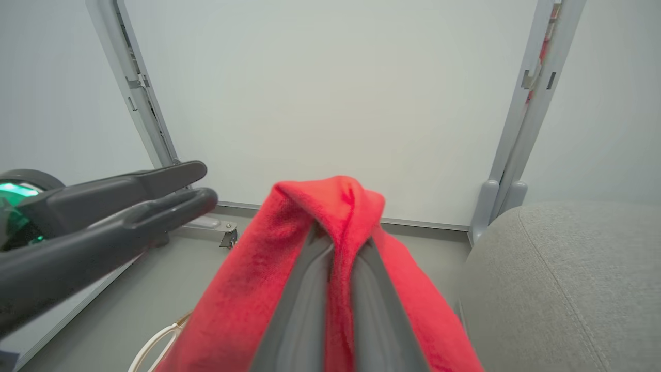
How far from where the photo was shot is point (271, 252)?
0.341 ft

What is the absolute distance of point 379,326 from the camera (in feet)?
0.19

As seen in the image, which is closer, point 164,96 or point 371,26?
point 371,26

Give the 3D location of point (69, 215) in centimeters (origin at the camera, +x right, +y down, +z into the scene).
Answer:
(-13.0, 1.5, 12.1)

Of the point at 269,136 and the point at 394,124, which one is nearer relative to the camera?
the point at 394,124

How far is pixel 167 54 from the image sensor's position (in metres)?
0.67

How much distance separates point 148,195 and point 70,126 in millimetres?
597

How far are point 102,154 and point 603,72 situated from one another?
111.2 cm

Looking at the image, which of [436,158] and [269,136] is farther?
[269,136]

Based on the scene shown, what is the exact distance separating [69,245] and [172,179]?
0.212 feet

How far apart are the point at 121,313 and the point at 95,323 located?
60 millimetres

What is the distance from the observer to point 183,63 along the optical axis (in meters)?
0.67

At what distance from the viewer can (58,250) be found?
8.5 cm

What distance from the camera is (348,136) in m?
0.68

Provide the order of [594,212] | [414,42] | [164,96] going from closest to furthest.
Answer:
[594,212] → [414,42] → [164,96]

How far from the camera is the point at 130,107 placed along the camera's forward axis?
64.5cm

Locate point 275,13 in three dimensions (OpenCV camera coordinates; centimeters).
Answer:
(-12.1, -38.4, 56.1)

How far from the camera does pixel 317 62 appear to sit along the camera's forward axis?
1.966 feet

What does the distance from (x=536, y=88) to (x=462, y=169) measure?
231mm

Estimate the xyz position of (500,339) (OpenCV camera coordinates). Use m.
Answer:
(0.220, 0.199, 0.319)

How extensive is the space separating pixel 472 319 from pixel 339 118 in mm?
511

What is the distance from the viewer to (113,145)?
0.61m

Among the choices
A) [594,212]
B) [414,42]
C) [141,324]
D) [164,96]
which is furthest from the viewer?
[164,96]
